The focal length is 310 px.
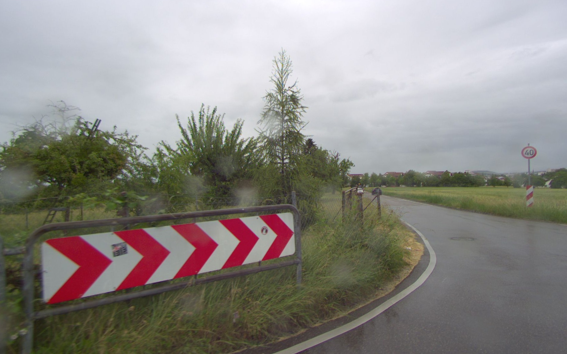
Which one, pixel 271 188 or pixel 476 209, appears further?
pixel 476 209

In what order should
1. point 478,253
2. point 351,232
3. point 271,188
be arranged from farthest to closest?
point 271,188 > point 478,253 > point 351,232

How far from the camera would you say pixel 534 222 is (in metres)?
12.4

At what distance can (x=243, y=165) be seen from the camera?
19505 mm

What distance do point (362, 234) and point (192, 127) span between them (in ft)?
49.9

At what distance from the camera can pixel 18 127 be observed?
30.6 metres

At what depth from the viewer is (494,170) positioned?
16007 millimetres

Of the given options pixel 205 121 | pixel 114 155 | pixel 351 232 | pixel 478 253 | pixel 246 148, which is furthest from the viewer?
pixel 246 148

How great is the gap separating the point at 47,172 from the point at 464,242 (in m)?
12.9

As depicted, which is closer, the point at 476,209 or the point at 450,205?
the point at 476,209

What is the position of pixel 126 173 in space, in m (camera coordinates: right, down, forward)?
(-6.19, -0.14, 12.30)

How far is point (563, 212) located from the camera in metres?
13.2

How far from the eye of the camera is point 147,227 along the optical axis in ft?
9.90

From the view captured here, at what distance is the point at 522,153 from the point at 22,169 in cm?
2073

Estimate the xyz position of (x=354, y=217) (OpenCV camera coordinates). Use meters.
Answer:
(1.32, 0.73, 5.92)

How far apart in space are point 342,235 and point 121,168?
9.80m

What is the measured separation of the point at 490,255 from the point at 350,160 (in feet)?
179

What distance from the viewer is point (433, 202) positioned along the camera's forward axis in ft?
88.6

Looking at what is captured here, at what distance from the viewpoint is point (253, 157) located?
19716 millimetres

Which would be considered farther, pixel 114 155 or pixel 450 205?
pixel 450 205

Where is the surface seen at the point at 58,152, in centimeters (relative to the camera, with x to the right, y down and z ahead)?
(-813, -86, 1125)

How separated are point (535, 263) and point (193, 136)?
738 inches

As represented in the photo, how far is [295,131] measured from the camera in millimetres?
11107
